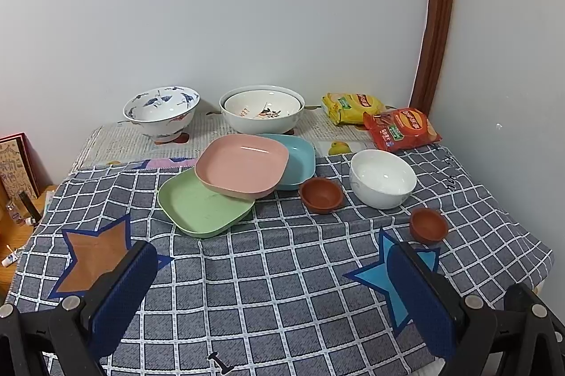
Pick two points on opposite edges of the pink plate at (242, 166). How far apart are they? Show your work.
Real size ≈ 14.6 cm
Edge pixels: (198, 158), (283, 172)
Size in the image = √((283 - 198)² + (172 - 158)²) = 86 px
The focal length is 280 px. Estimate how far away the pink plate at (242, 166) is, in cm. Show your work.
Depth = focal length × real size / size in the image = 280 × 14.6 / 86 = 47.5 cm
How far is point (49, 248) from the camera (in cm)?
31.2
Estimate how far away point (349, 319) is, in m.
0.29
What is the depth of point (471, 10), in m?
0.52
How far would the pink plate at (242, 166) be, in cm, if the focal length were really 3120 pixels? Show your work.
Depth = focal length × real size / size in the image = 3120 × 14.6 / 86 = 529.7 cm
